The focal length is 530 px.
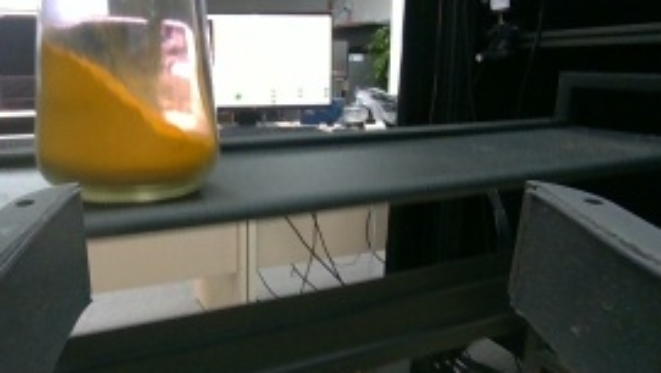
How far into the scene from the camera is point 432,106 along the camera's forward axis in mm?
1347

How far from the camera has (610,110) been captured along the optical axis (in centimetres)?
115.9

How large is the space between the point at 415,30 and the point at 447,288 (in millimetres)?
1084

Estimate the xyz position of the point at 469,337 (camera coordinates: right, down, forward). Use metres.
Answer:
(0.085, 0.095, 0.350)

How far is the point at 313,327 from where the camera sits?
28.1 centimetres

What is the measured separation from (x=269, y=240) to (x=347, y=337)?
1359mm

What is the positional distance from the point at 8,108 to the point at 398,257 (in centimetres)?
123.4

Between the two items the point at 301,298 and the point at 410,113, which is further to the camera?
the point at 410,113

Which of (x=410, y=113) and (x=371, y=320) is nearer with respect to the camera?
(x=371, y=320)

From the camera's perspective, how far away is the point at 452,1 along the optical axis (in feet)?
4.104

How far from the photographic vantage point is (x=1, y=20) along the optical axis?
1404 millimetres

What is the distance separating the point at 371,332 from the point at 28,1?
3746 millimetres

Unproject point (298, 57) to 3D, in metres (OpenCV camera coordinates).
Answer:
(-0.125, -0.494, 2.008)

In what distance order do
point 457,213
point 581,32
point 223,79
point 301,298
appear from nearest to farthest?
point 301,298 → point 581,32 → point 457,213 → point 223,79

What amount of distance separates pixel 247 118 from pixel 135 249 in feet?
2.668

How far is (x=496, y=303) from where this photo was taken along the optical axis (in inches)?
13.77

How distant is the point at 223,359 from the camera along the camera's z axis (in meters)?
0.259

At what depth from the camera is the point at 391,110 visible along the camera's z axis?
74.47 inches

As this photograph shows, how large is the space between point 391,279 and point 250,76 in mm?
1762

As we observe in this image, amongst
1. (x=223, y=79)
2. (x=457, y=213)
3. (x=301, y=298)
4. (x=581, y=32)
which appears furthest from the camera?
(x=223, y=79)

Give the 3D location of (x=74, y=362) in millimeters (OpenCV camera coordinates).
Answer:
(-113, 78, 222)

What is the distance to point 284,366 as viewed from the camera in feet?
0.915

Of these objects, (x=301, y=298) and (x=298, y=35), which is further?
(x=298, y=35)
